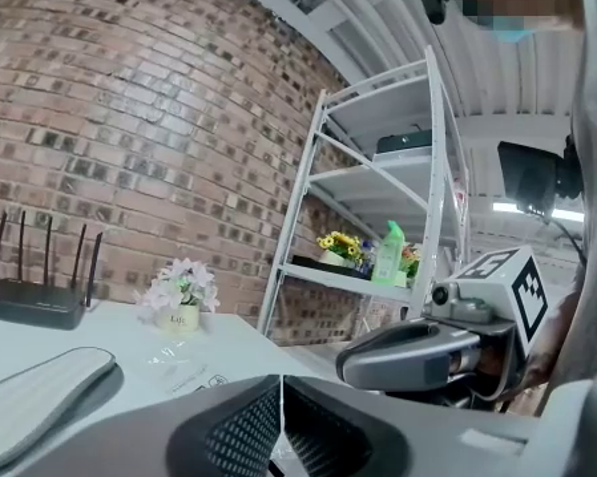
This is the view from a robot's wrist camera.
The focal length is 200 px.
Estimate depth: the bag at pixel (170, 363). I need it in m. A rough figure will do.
0.30 metres.
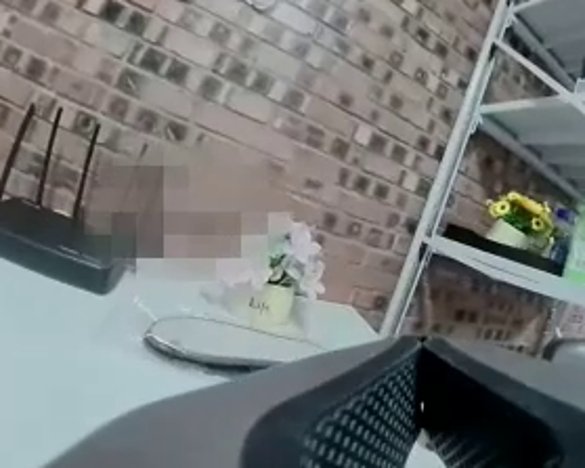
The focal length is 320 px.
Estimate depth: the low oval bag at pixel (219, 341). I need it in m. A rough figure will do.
0.52 metres.
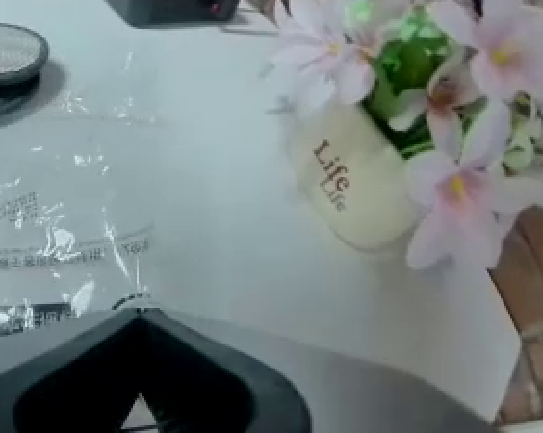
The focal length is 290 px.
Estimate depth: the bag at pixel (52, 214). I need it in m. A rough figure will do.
0.14 metres.
